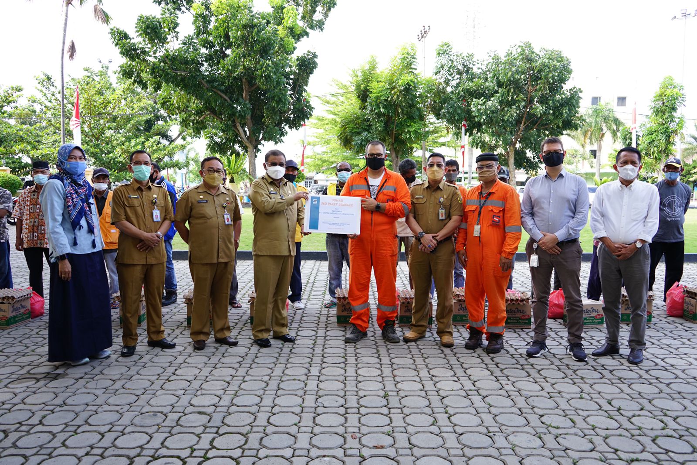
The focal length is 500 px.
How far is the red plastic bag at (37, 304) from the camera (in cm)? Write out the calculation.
Opposite edges: (33, 291), (35, 318)
Real span ≈ 36.7 cm
Apparent span = √((35 - 33)² + (318 - 291)²) = 27 px
Depth = focal length × real span / apparent span = 500 × 36.7 / 27 = 679.6 cm
